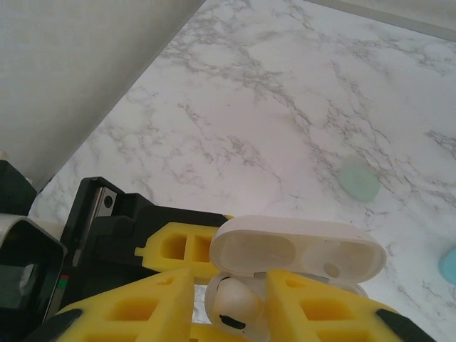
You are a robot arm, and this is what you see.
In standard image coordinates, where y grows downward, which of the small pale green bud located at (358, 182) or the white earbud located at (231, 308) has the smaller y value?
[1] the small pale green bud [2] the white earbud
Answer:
[1]
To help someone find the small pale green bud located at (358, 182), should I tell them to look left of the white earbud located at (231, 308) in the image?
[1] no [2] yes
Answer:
[1]
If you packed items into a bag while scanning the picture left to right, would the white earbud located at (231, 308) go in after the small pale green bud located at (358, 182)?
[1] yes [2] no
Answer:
[2]
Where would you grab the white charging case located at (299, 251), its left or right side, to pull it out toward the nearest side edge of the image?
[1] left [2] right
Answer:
[2]
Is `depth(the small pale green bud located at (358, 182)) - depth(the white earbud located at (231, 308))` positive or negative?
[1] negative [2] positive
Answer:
[2]
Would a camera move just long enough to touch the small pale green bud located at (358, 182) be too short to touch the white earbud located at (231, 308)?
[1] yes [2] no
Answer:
[2]
